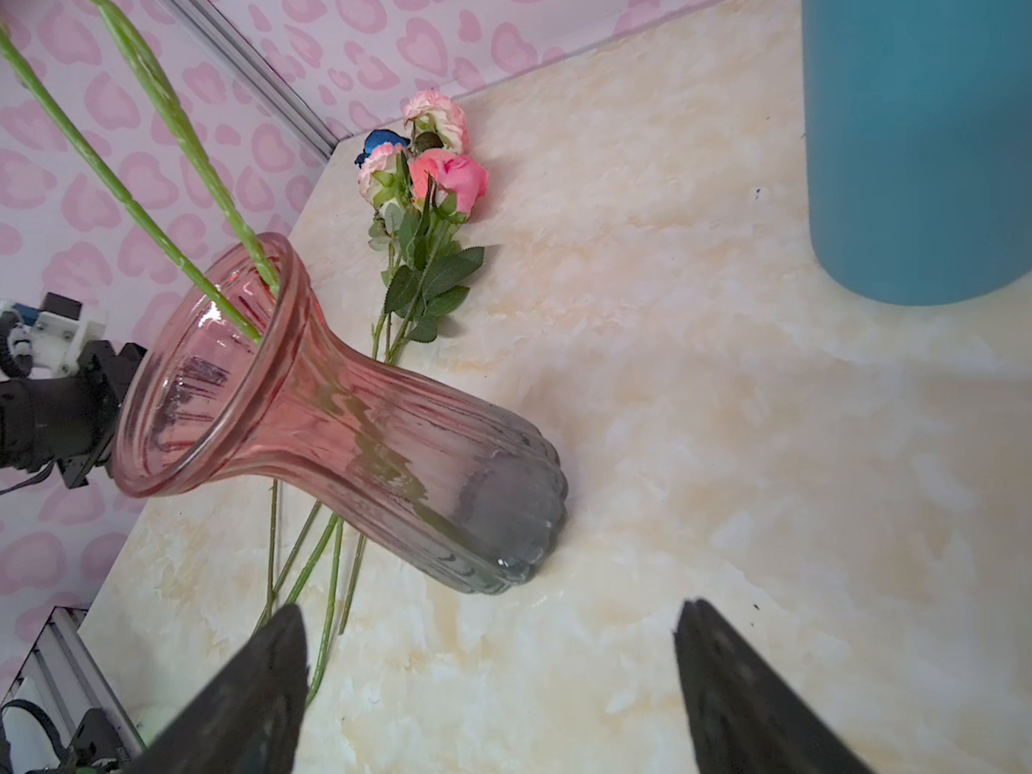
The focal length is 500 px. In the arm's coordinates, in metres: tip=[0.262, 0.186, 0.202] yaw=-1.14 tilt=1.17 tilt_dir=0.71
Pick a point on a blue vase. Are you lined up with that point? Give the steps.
Blue vase: pixel (962, 5)
Going straight down, the gripper lands at: (721, 683)
Error right in the image: about 0.141 m
Error up in the image: about 0.143 m
Image right, in the arm's axes = (cos(yaw), sin(yaw)) = (cos(-1.14), sin(-1.14)) = (0.418, -0.909)
Image up, in the arm's axes = (-sin(yaw), cos(yaw)) = (0.909, 0.418)
Move = error right * image right + error up * image up = 0.141 * (0.418, -0.909) + 0.143 * (0.909, 0.418) = (0.189, -0.068) m
New position = tip + move = (0.262, 0.186) + (0.189, -0.068) = (0.451, 0.118) m
Distance to move = sqrt(0.189^2 + (-0.068)^2) = 0.201 m
Lined up (within 0.02 m)? 0.201 >= 0.02, so no
